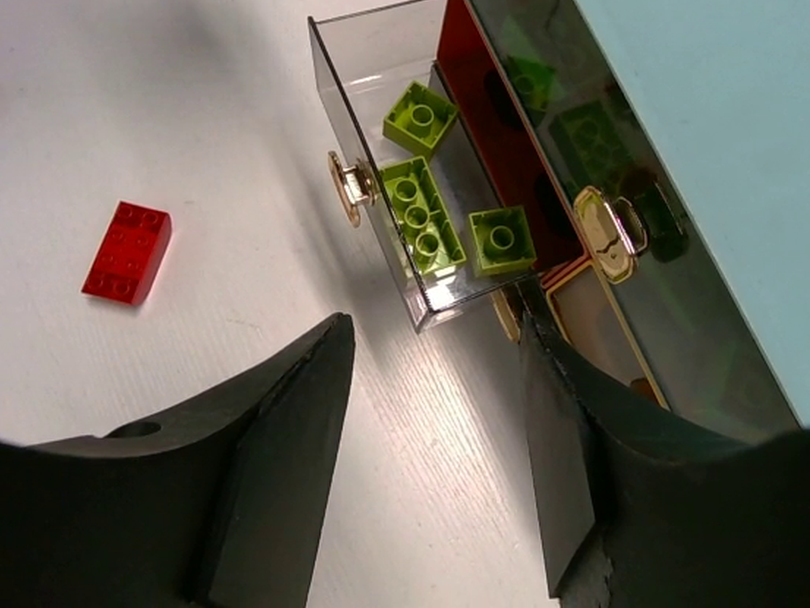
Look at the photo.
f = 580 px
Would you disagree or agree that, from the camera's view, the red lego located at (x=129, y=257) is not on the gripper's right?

agree

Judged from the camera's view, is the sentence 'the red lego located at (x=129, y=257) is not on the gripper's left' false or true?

false

